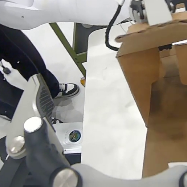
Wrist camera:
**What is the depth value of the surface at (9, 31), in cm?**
Roughly 75.5 centimetres

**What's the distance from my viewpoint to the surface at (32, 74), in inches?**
Roughly 37.2 inches

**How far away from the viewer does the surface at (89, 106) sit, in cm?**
Roughly 51.6 centimetres

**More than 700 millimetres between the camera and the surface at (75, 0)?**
No

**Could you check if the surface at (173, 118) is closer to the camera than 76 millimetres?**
No

